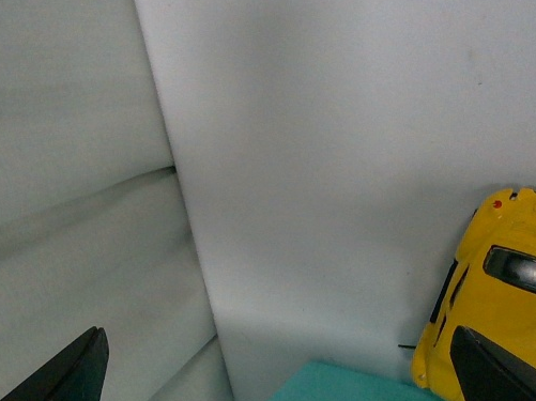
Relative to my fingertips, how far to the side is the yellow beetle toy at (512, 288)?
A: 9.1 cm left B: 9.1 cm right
B

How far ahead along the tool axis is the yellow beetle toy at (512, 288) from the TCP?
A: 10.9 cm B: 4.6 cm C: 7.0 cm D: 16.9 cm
B

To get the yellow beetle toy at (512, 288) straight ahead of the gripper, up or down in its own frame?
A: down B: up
A

